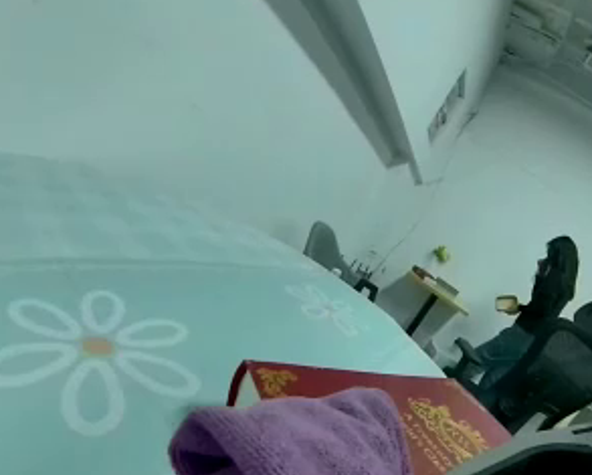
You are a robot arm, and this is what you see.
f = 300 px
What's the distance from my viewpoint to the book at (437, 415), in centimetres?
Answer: 21.4cm
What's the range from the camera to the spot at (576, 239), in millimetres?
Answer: 2076mm
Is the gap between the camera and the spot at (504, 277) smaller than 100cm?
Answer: no
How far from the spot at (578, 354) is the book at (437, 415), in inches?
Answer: 40.3in
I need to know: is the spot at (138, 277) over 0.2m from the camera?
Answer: yes
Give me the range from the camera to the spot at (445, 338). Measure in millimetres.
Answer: 2484mm
